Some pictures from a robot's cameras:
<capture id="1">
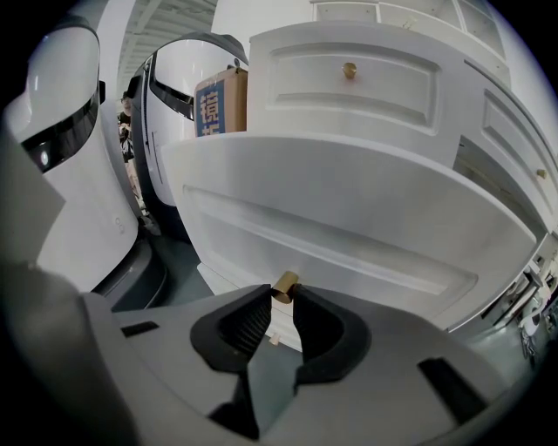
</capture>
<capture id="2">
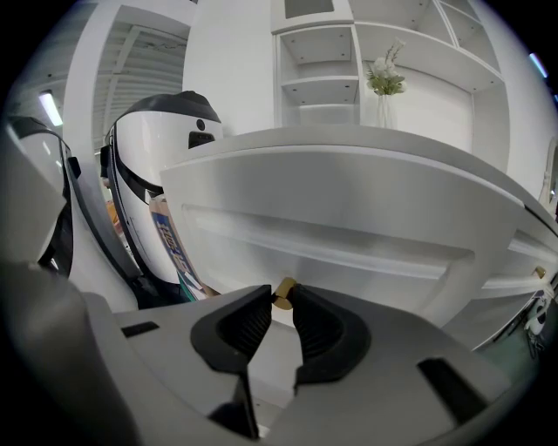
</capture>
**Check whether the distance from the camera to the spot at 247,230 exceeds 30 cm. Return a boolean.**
false

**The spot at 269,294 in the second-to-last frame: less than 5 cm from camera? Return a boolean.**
false

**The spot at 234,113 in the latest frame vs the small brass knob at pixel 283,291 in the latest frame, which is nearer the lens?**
the small brass knob at pixel 283,291 in the latest frame

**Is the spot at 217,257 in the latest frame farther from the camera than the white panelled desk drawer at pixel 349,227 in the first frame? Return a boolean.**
true

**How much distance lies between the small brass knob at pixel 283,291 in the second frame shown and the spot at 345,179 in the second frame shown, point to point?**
9.9 cm

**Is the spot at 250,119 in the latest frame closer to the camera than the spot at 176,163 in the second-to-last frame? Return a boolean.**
false

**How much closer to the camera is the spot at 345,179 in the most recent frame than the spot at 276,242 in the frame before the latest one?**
4.4 cm

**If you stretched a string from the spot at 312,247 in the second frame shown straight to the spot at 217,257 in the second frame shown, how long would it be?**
11.6 cm

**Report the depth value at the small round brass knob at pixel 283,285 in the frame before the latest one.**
11.0 cm

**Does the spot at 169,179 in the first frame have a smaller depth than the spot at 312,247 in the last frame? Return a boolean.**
false

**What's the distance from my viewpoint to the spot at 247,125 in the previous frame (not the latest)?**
23.0 cm

